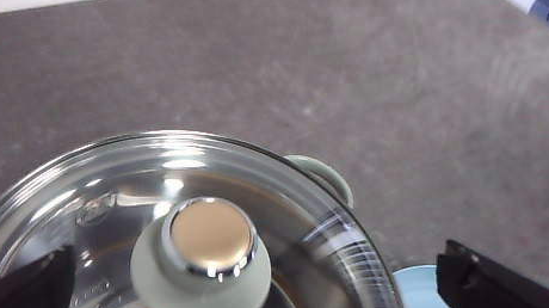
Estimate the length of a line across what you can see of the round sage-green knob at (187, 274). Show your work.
Actual size ≈ 6.4 cm
Opposite edges: (139, 299), (260, 239)
Size in the image = √((260 − 139)² + (299 − 239)²) = 135 px
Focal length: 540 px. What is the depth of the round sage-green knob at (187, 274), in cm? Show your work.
Distance from the camera = focal length × actual size / size in the image = 540 × 6.4 / 135 = 25.6 cm
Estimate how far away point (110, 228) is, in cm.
36.1
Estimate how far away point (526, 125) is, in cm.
70.5
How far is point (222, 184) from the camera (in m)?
0.375
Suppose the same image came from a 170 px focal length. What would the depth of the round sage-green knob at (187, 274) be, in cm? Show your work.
Distance from the camera = focal length × actual size / size in the image = 170 × 6.4 / 135 = 8.1 cm
